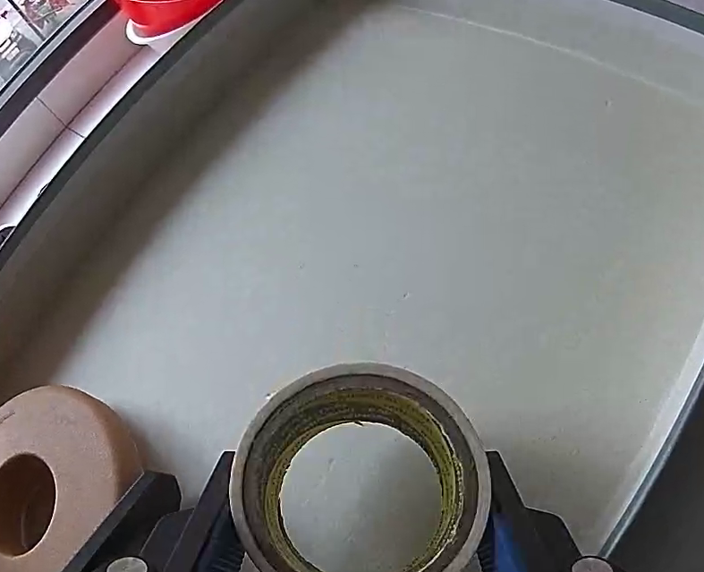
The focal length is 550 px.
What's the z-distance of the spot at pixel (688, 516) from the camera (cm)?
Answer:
About 10.9 centimetres from the camera.
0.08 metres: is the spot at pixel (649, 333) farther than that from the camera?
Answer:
yes
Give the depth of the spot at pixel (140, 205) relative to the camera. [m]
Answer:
I'd estimate 0.202 metres.
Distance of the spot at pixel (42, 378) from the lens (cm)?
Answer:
It's about 17.9 centimetres away.
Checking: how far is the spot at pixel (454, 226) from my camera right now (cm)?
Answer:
About 15.9 centimetres.
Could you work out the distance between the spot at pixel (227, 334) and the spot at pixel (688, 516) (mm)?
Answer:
Roughly 140 millimetres.
